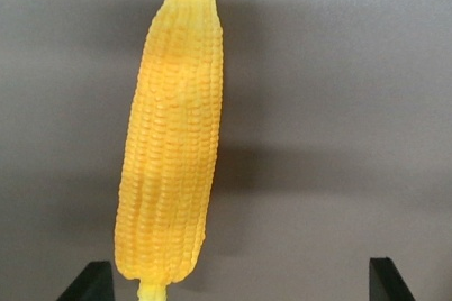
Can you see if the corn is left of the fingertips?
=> yes
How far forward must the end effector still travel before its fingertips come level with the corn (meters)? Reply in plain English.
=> To be level with the corn, the gripper must still advance 0.058 m.
